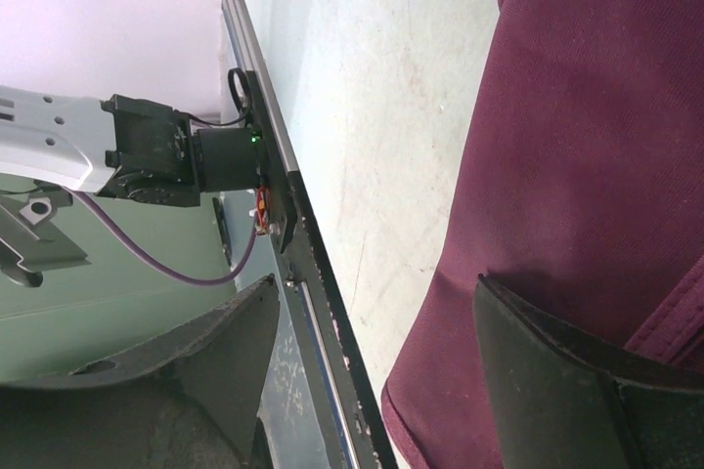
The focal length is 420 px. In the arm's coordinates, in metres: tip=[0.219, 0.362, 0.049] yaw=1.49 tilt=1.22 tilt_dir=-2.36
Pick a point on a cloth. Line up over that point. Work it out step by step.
Cloth: at (622, 205)
Where the gripper would land: (438, 272)
Error right in the picture ≈ 0.065 m
Error up in the picture ≈ 0.035 m
Picture right, in the arm's axes = (cos(yaw), sin(yaw)) = (cos(1.49), sin(1.49)) = (0.081, 0.997)
Picture up, in the arm's axes = (-sin(yaw), cos(yaw)) = (-0.997, 0.081)
Move = error right * picture right + error up * picture up = 0.065 * (0.081, 0.997) + 0.035 * (-0.997, 0.081) = (-0.030, 0.068) m
Goal = tip + move = (0.219, 0.362) + (-0.030, 0.068) = (0.189, 0.430) m
Distance to move = sqrt((-0.030)^2 + 0.068^2) = 0.074 m
Lined up to begin with (within 0.02 m)? 0.074 >= 0.02, so no
